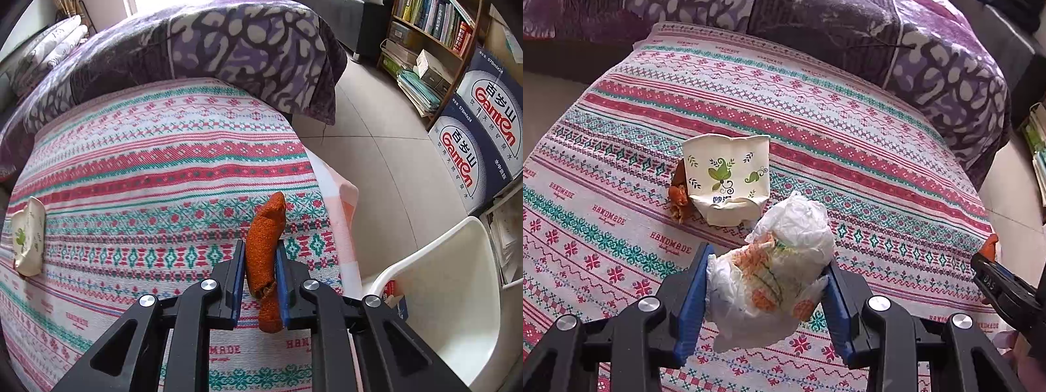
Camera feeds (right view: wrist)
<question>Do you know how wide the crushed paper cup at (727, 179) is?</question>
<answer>roughly 7.5 cm</answer>
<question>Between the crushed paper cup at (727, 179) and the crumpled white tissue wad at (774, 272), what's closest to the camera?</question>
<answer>The crumpled white tissue wad is nearer.</answer>
